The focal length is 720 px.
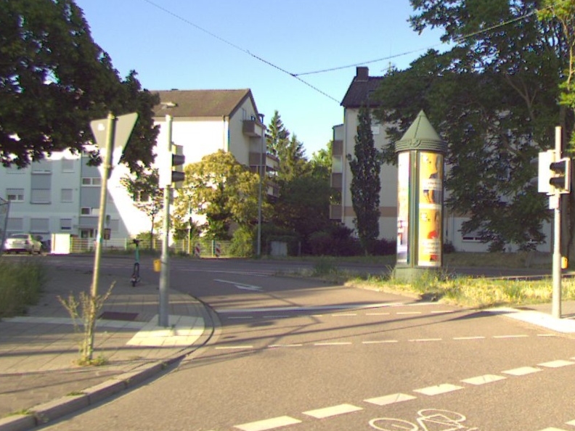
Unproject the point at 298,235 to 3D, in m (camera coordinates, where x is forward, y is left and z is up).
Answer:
(62.82, -1.00, -1.70)

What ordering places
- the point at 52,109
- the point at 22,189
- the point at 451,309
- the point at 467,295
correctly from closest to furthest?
the point at 451,309 < the point at 467,295 < the point at 52,109 < the point at 22,189

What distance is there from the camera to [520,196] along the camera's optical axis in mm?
34745

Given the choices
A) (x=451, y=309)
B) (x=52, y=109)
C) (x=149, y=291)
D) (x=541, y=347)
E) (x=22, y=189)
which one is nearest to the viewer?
(x=541, y=347)

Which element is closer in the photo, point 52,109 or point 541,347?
point 541,347

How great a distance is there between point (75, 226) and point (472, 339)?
210 ft

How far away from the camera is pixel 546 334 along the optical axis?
10.5 m

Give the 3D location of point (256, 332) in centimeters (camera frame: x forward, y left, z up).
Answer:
(1170, 48, -182)

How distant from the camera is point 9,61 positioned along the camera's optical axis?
23132 millimetres

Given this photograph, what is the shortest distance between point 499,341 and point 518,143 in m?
38.3

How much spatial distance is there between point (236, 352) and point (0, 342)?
9.60 feet

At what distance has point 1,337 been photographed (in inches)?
395

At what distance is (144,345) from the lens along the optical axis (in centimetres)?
1012

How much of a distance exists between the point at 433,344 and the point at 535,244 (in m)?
37.4

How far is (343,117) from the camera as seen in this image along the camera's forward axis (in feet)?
196

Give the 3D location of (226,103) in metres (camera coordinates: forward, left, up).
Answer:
(70.43, 5.71, 10.35)

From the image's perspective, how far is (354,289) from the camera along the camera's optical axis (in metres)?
20.2

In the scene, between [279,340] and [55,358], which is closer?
[55,358]

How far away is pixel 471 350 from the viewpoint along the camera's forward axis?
9.13 metres

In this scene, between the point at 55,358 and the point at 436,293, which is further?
the point at 436,293

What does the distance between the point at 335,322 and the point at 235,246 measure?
159 feet

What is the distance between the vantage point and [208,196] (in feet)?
196

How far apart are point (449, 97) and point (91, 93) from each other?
887 inches
